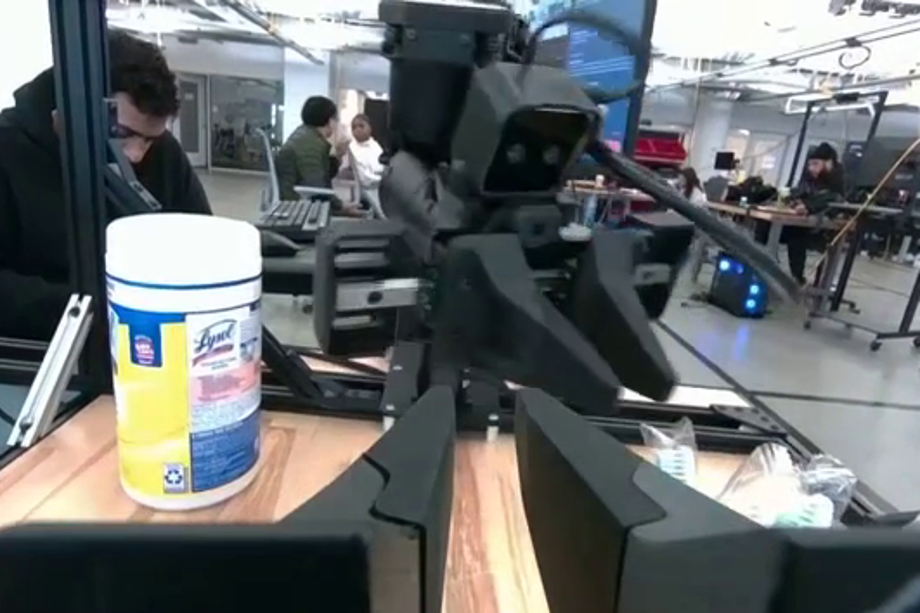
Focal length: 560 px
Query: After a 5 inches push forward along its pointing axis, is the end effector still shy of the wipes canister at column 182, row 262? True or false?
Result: True
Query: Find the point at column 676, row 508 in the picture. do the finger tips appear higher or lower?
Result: Higher
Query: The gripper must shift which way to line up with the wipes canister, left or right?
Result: Left
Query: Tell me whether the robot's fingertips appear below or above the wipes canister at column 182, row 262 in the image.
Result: Below
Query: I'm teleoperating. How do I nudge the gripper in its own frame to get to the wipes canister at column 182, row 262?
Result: Left by 7.0 inches, down by 1.7 inches, forward by 10.5 inches
